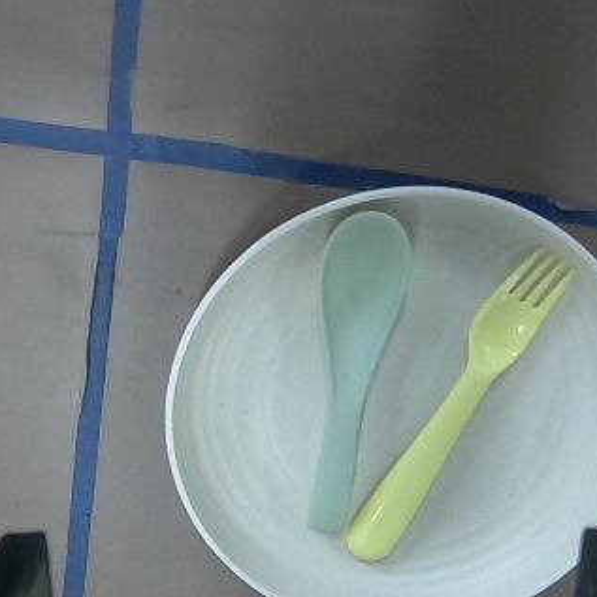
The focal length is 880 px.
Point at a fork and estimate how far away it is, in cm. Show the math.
Position in the image: (511, 315)
Opposite edges: (354, 553), (552, 255)
Span in pixels = sqrt((552 - 354)^2 + (553 - 255)^2) = 358 px
Real span ≈ 15.7 cm
Depth = focal length * real span / span in pixels = 880 * 15.7 / 358 = 38.6 cm
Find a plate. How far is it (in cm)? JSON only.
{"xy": [541, 469], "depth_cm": 39.6}
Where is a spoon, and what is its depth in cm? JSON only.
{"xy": [366, 262], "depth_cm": 36.6}
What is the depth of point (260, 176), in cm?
35.6
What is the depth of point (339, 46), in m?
0.339
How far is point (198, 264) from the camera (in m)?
0.368
